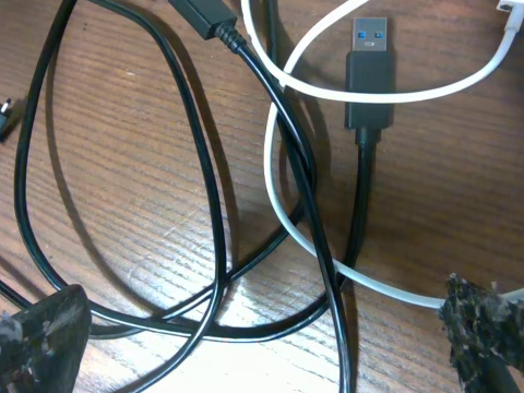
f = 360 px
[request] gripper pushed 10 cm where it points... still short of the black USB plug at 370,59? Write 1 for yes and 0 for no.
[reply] 0
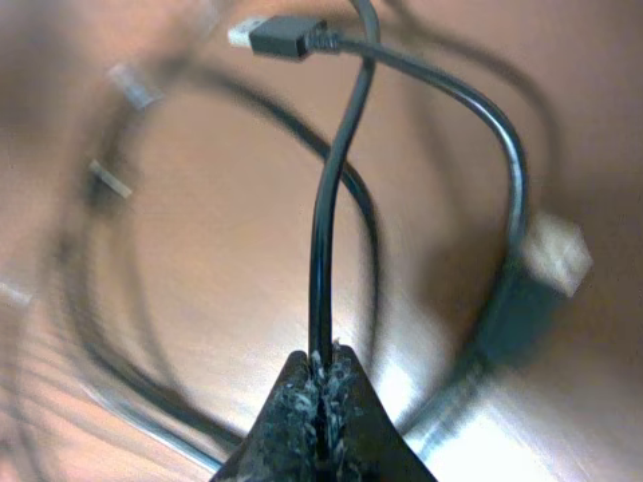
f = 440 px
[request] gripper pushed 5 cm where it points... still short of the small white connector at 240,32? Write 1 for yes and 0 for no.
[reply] 1
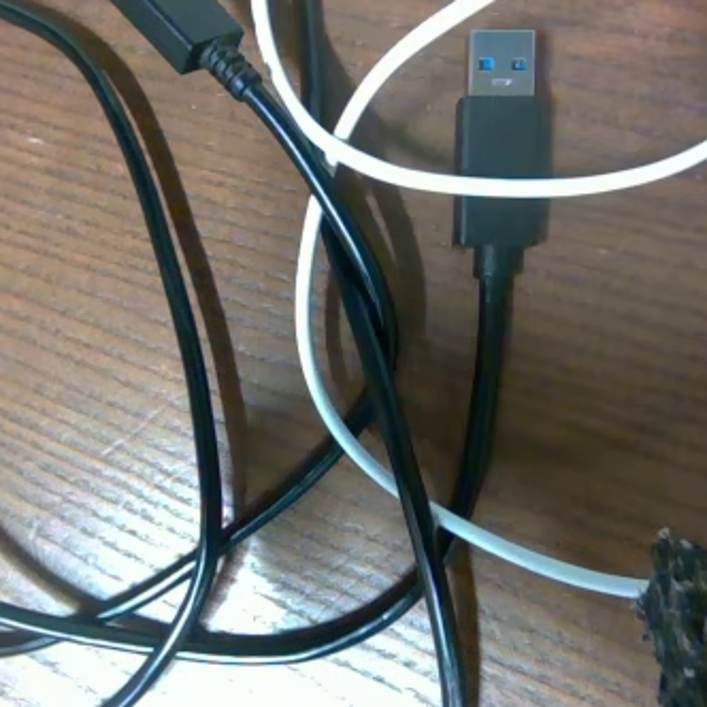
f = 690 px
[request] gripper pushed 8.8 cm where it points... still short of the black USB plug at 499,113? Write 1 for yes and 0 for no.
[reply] 0
